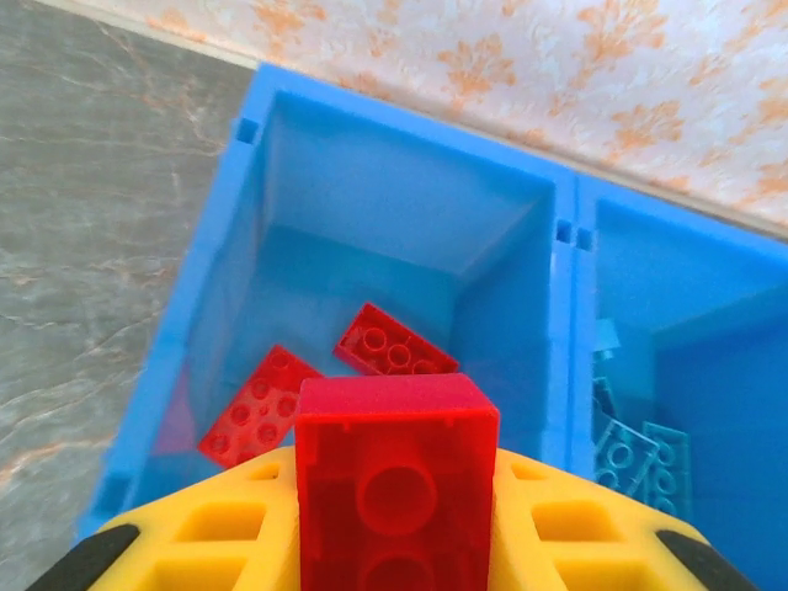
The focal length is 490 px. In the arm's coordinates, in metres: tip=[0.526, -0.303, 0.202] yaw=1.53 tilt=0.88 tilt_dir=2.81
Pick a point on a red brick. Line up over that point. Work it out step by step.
Red brick: pixel (397, 474)
Spot straight below the gripper: (394, 475)
Gap right in the picture ≈ -0.007 m
Gap up in the picture ≈ -0.001 m
Picture right, in the arm's axes = (cos(yaw), sin(yaw)) = (cos(1.53), sin(1.53)) = (0.041, 0.999)
Picture up, in the arm's axes = (-sin(yaw), cos(yaw)) = (-0.999, 0.041)
Move = gap right · picture right + gap up · picture up = -0.007 · (0.041, 0.999) + (-0.001) · (-0.999, 0.041) = (0.001, -0.007) m
Target = tip + move = (0.526, -0.303) + (0.001, -0.007) = (0.527, -0.310) m
Length of the move = √(0.001² + (-0.007)²) = 0.007 m
Already lined up (within 0.02 m)? 0.007 < 0.02, so yes
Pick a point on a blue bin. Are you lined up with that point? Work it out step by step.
Blue bin: pixel (235, 222)
Spot straight below the gripper: (394, 475)
Gap right in the picture ≈ -0.038 m
Gap up in the picture ≈ 0.094 m
Picture right, in the arm's axes = (cos(yaw), sin(yaw)) = (cos(1.53), sin(1.53)) = (0.041, 0.999)
Picture up, in the arm's axes = (-sin(yaw), cos(yaw)) = (-0.999, 0.041)
Move = gap right · picture right + gap up · picture up = -0.038 · (0.041, 0.999) + 0.094 · (-0.999, 0.041) = (-0.095, -0.034) m
Target = tip + move = (0.526, -0.303) + (-0.095, -0.034) = (0.431, -0.337) m
Length of the move = √((-0.095)² + (-0.034)²) = 0.101 m
Lined up (within 0.02 m)? 0.101 ≥ 0.02, so no
